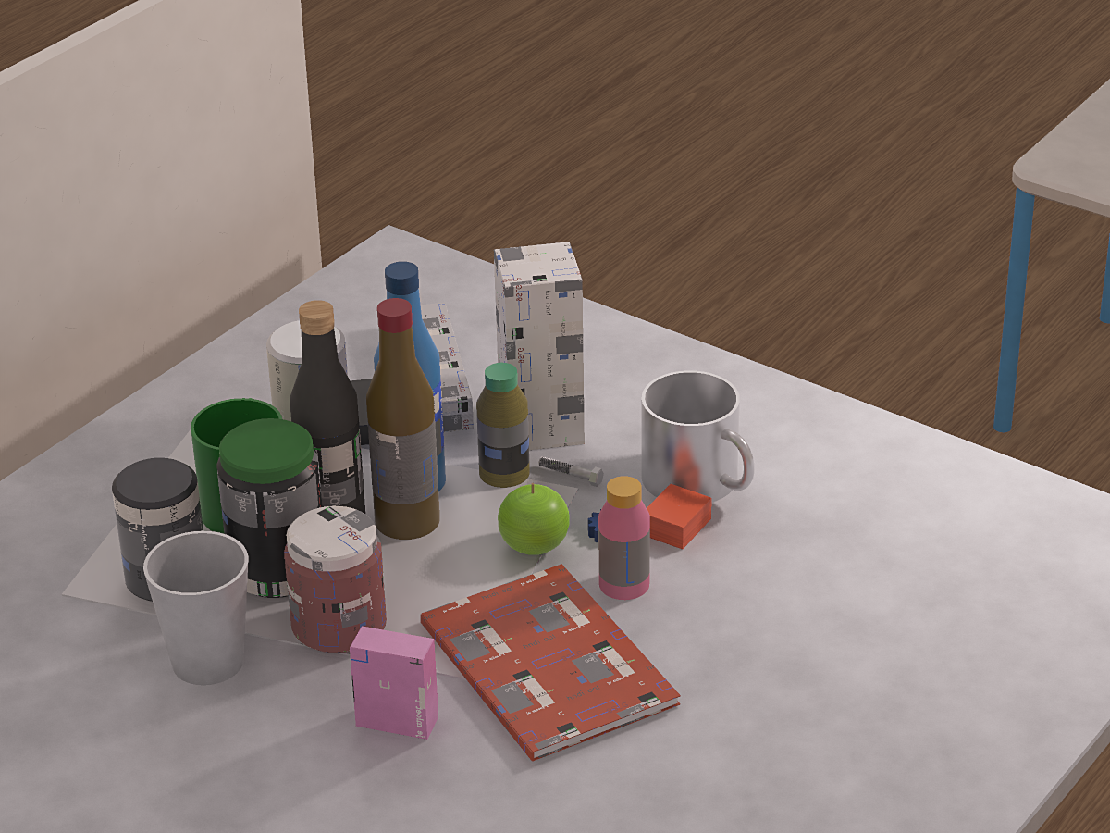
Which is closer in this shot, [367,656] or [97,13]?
[367,656]

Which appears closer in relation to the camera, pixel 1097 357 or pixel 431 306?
pixel 431 306

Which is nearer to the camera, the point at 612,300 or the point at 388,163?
the point at 612,300

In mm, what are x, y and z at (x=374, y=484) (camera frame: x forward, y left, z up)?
(2338, 164, -62)

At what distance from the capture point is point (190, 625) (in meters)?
2.145

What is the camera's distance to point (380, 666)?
2100 mm

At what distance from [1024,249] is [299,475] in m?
1.892

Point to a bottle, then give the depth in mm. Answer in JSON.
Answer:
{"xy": [328, 409], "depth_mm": 2272}

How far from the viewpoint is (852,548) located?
91.87 inches

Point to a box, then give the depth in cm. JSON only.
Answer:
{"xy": [394, 682], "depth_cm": 210.5}

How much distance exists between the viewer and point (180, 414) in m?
2.528

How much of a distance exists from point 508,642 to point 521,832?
22.0cm

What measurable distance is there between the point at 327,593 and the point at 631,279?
2.308 m

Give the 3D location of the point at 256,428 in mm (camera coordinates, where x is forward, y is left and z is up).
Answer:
(2257, 261, -10)

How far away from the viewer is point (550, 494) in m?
2.310

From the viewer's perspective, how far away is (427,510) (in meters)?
2.344

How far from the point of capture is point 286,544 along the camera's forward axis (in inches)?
88.50

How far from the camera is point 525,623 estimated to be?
87.98 inches

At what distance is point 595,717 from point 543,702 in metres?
0.047
